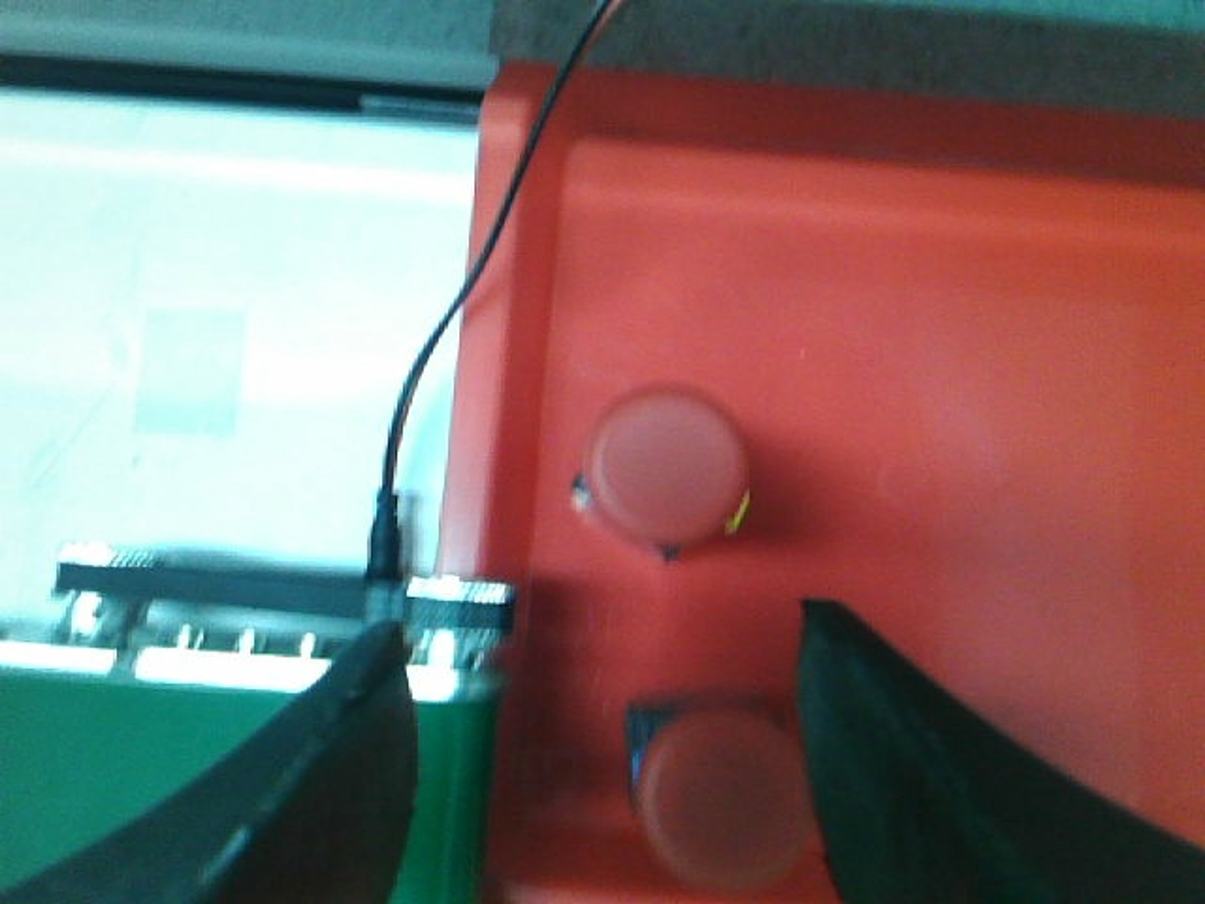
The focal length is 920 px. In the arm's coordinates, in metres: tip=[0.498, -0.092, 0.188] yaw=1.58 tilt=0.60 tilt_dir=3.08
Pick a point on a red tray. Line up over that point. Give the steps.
Red tray: pixel (934, 300)
Going straight down, the gripper lands at: (594, 669)
Error right in the image ≈ 0.110 m
Error up in the image ≈ 0.112 m
Image right, in the arm's axes = (cos(yaw), sin(yaw)) = (cos(1.58), sin(1.58)) = (-0.009, 1.000)
Image up, in the arm's axes = (-sin(yaw), cos(yaw)) = (-1.000, -0.009)
Move = error right · image right + error up · image up = 0.110 · (-0.009, 1.000) + 0.112 · (-1.000, -0.009) = (-0.113, 0.109) m
New position = tip + move = (0.498, -0.092) + (-0.113, 0.109) = (0.385, 0.017) m
Length of the move = √((-0.113)² + 0.109²) = 0.157 m
Lined up to begin with (within 0.02 m)? 0.157 ≥ 0.02, so no
